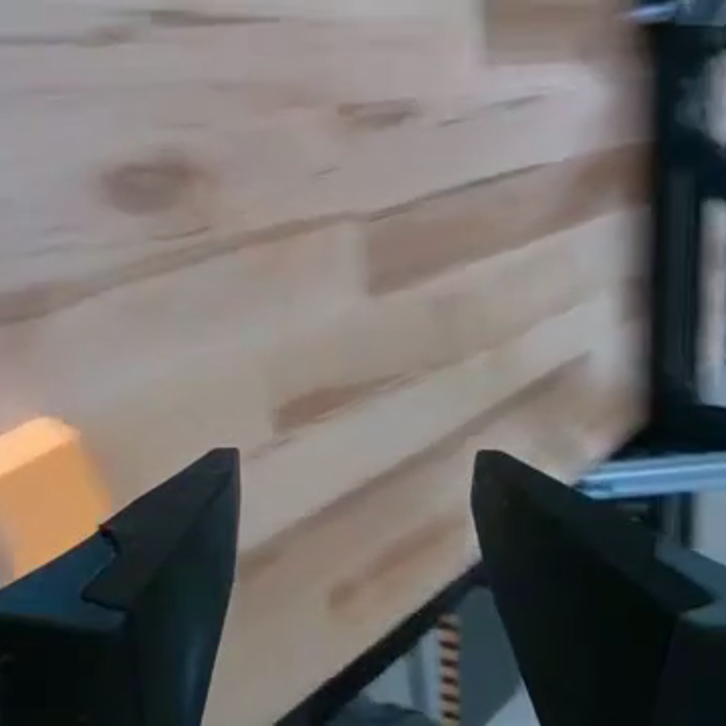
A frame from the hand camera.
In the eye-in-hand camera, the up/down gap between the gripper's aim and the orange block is 4.2 centimeters down.
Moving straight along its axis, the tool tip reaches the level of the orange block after 6.8 centimeters.
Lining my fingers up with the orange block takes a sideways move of 8.9 centimeters to the left.
